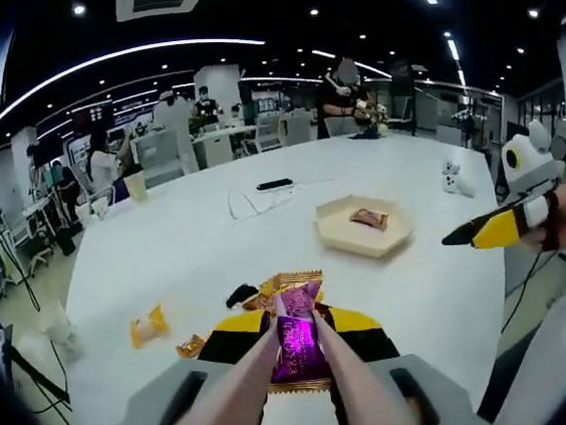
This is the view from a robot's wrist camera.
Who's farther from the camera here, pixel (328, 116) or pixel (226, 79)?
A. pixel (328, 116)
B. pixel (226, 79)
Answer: B.
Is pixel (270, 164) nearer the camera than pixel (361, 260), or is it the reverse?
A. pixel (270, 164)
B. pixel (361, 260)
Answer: B.
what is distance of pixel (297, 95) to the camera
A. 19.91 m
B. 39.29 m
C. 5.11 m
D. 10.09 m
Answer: C.
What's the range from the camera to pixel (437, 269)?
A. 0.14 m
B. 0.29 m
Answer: B.
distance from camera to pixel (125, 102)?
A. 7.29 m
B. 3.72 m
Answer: B.
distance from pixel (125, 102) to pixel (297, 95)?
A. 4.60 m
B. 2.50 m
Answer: A.
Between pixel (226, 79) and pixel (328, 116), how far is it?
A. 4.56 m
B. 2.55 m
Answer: A.
